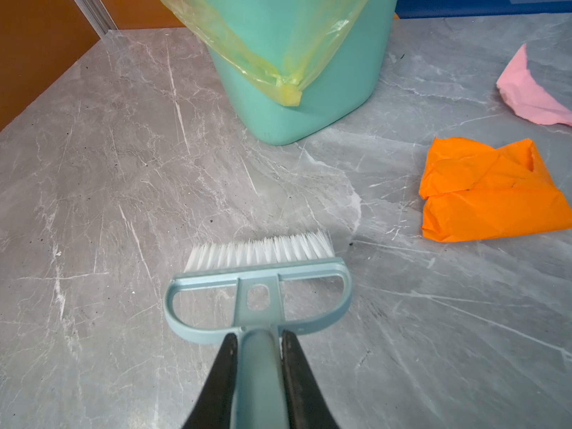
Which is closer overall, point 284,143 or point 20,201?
point 284,143

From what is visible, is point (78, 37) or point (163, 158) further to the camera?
point (78, 37)

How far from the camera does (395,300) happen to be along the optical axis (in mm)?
214

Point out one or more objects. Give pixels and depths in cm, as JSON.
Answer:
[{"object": "orange scrap", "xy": [489, 197], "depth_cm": 22.1}, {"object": "worktop", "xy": [73, 260], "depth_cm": 27.3}, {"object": "small brush", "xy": [259, 267], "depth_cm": 14.6}, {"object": "pink scrap", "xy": [533, 97], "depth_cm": 28.8}]

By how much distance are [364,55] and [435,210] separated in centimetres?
15.9

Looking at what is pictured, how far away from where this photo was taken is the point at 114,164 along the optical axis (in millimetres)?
344

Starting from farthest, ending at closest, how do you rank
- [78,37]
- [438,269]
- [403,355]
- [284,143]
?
[78,37]
[284,143]
[438,269]
[403,355]

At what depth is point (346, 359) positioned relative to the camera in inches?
7.80

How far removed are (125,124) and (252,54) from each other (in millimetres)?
319

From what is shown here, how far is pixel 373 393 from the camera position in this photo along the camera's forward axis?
18.7 cm

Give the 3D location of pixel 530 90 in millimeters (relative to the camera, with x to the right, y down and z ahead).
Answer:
(265, -128, 292)

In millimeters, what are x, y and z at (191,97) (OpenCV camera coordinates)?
(-163, -188, 393)

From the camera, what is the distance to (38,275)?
271 mm

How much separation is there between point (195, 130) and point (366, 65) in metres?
0.242

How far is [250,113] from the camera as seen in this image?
270 millimetres

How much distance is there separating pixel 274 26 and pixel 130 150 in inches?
11.55

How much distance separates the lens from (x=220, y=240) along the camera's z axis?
0.849ft

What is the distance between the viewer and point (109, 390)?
0.206 meters
